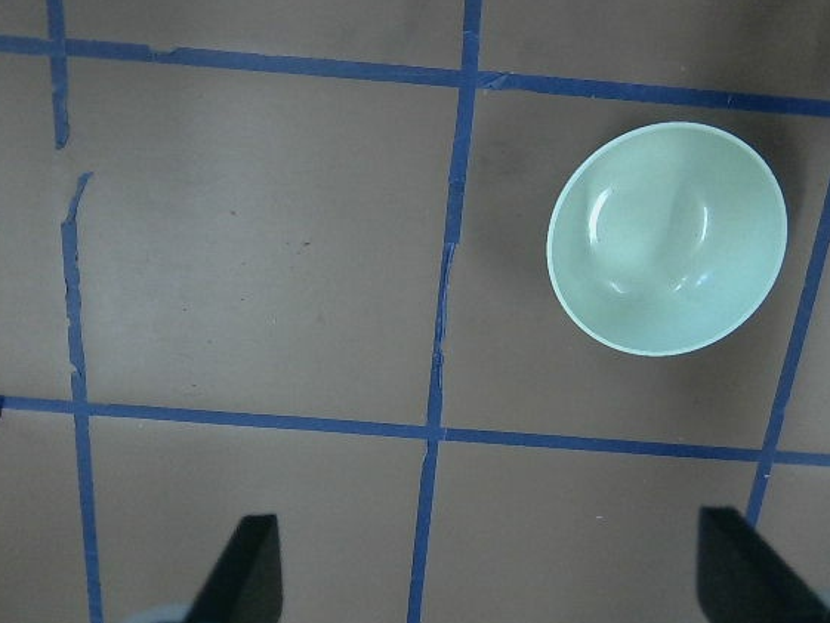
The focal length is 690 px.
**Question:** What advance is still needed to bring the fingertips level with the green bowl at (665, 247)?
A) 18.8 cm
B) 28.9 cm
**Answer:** B

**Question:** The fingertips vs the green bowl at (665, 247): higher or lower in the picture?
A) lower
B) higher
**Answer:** A

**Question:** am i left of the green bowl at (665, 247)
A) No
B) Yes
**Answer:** B

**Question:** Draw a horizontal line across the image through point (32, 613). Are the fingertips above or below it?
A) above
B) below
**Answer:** A

